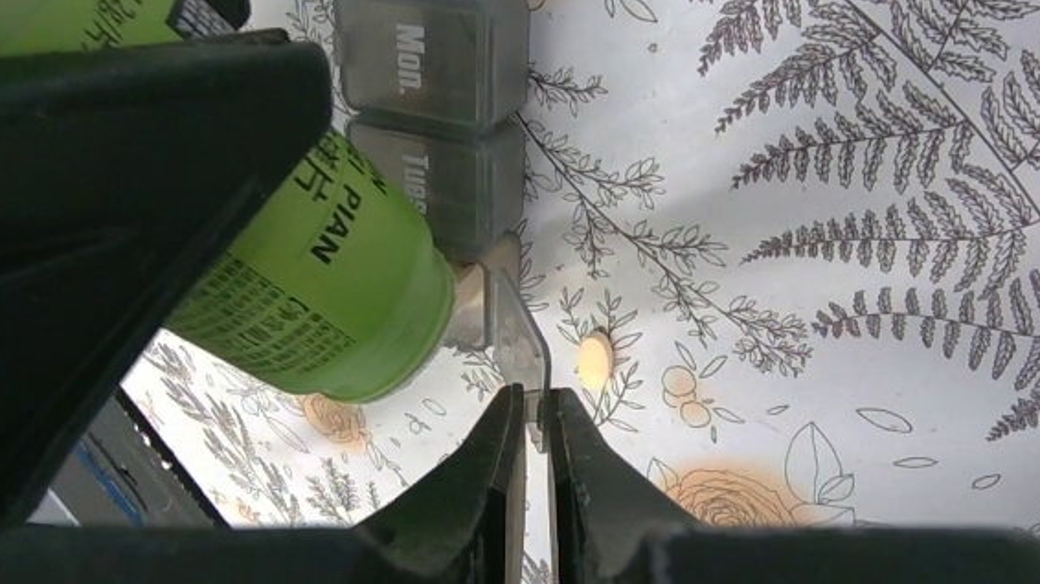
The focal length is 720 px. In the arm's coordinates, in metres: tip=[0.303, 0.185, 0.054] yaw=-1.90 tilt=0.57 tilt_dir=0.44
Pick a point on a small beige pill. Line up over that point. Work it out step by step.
Small beige pill: pixel (598, 357)
Where the gripper would land: (610, 310)
Offset right in the picture ≈ -0.003 m
Offset up in the picture ≈ -0.014 m
Picture right, in the arm's axes = (cos(yaw), sin(yaw)) = (cos(-1.90), sin(-1.90)) = (-0.323, -0.946)
Picture up, in the arm's axes = (-sin(yaw), cos(yaw)) = (0.946, -0.323)
Move = offset right × picture right + offset up × picture up = -0.003 × (-0.323, -0.946) + (-0.014) × (0.946, -0.323) = (-0.012, 0.007) m
Goal = tip + move = (0.303, 0.185) + (-0.012, 0.007) = (0.291, 0.192) m
Length of the move = √((-0.012)² + 0.007²) = 0.014 m
Lined up before the move (within 0.02 m)? 0.014 < 0.02, so yes
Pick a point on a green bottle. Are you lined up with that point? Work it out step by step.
Green bottle: pixel (327, 298)
Where the gripper would land: (610, 310)
Offset right in the picture ≈ -0.030 m
Offset up in the picture ≈ 0.030 m
Picture right, in the arm's axes = (cos(yaw), sin(yaw)) = (cos(-1.90), sin(-1.90)) = (-0.323, -0.946)
Picture up, in the arm's axes = (-sin(yaw), cos(yaw)) = (0.946, -0.323)
Move = offset right × picture right + offset up × picture up = -0.030 × (-0.323, -0.946) + 0.030 × (0.946, -0.323) = (0.038, 0.019) m
Goal = tip + move = (0.303, 0.185) + (0.038, 0.019) = (0.341, 0.204) m
Length of the move = √(0.038² + 0.019²) = 0.042 m
Lined up (within 0.02 m)? 0.042 ≥ 0.02, so no
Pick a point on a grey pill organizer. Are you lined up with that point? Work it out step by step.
Grey pill organizer: pixel (434, 57)
Where the gripper would land: (610, 310)
Offset right in the picture ≈ -0.033 m
Offset up in the picture ≈ 0.065 m
Picture right, in the arm's axes = (cos(yaw), sin(yaw)) = (cos(-1.90), sin(-1.90)) = (-0.323, -0.946)
Picture up, in the arm's axes = (-sin(yaw), cos(yaw)) = (0.946, -0.323)
Move = offset right × picture right + offset up × picture up = -0.033 × (-0.323, -0.946) + 0.065 × (0.946, -0.323) = (0.072, 0.010) m
Goal = tip + move = (0.303, 0.185) + (0.072, 0.010) = (0.375, 0.195) m
Length of the move = √(0.072² + 0.010²) = 0.073 m
Lined up (within 0.02 m)? 0.073 ≥ 0.02, so no
